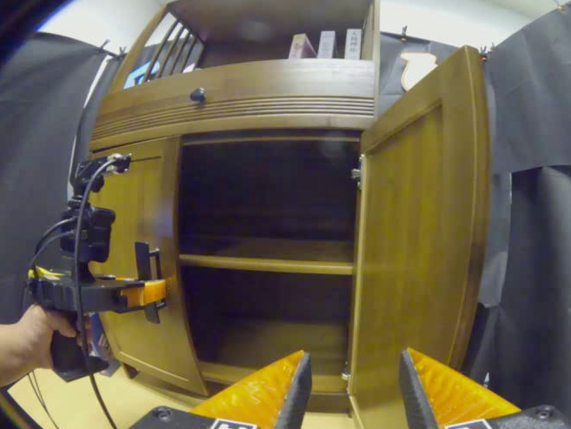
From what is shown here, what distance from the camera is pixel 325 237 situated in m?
0.709

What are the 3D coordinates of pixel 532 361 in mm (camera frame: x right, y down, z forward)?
(686, 475, 453)

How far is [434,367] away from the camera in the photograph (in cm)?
9.4

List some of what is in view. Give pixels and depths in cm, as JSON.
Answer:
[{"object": "brown wooden shoe cabinet", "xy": [248, 104], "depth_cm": 40.9}, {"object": "shelf", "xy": [266, 261], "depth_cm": 44.2}]

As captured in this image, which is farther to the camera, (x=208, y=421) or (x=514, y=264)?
(x=514, y=264)

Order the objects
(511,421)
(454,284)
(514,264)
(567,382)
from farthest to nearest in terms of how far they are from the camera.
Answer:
(514,264), (567,382), (454,284), (511,421)

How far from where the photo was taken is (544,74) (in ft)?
1.580

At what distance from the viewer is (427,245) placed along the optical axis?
15.8 cm

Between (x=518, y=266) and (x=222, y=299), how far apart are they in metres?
0.970

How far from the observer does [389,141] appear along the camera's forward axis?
0.831ft

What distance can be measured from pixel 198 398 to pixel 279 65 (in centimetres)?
78.9

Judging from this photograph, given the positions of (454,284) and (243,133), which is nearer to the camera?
(454,284)

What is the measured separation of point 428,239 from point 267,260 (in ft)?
1.059

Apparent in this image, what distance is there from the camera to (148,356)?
47.1 cm

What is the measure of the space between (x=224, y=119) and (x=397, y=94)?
775 millimetres

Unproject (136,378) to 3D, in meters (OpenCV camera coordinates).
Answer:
(-0.438, 0.457, 0.546)

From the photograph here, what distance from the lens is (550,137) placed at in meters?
0.490

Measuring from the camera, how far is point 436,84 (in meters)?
0.142
